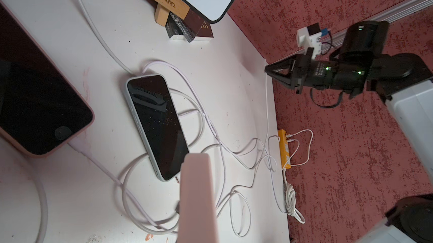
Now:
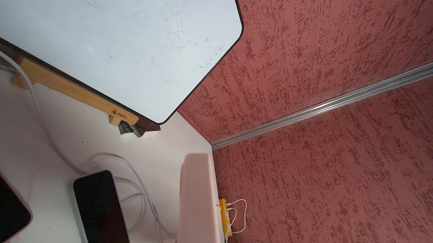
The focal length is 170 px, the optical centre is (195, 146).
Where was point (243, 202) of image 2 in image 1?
[308, 133]
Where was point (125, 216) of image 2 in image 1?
[183, 131]
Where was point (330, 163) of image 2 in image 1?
out of view
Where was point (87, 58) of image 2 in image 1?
out of view
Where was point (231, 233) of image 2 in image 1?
[290, 166]
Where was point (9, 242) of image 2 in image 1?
[78, 137]
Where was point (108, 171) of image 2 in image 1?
[161, 76]
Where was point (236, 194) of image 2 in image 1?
[299, 124]
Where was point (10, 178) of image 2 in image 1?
[64, 72]
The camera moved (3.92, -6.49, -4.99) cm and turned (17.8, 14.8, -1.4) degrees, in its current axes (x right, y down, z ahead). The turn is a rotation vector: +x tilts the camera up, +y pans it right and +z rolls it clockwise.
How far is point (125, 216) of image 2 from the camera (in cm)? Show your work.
Match in image 1: (183, 131)
Lens distortion: small, but non-square pixels can throw off triangulation
Depth ≈ 34.6 cm
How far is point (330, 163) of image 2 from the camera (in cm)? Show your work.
Match in image 1: out of view, so can't triangulate
Depth ≈ 72.3 cm
